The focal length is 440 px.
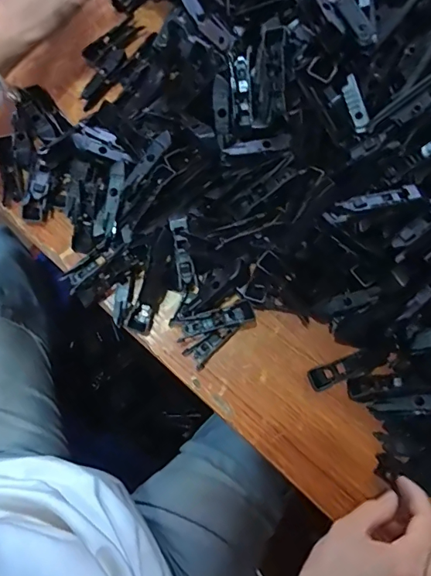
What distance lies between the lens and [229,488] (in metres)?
0.483

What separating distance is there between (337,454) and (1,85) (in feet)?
1.370

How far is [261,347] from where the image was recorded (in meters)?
0.391

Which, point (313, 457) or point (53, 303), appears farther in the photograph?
point (53, 303)

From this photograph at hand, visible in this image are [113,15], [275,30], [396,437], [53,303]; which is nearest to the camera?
[275,30]

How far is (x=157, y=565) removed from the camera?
38.2 centimetres

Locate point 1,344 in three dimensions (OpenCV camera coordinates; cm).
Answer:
(-25.6, 6.8, 51.9)

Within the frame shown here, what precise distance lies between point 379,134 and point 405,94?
3.9 centimetres

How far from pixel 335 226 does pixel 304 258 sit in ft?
0.127

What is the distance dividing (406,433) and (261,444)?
0.392 feet

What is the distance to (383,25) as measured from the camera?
33.8cm

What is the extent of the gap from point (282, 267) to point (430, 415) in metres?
0.167

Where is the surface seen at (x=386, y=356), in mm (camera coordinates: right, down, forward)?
(146, 58, 382)

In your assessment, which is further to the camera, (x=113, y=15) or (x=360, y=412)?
(x=113, y=15)

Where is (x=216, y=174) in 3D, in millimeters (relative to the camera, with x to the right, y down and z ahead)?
(0, -99, 380)

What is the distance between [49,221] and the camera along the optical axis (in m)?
0.404

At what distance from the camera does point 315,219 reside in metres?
0.355

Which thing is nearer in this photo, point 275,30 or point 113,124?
point 275,30

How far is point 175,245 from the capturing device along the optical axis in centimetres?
37.0

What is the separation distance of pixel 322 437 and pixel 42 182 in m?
0.328

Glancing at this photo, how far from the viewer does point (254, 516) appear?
0.463m

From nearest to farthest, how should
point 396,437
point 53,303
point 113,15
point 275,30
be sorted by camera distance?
point 275,30 < point 396,437 < point 113,15 < point 53,303

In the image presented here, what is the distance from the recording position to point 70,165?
40.4 centimetres
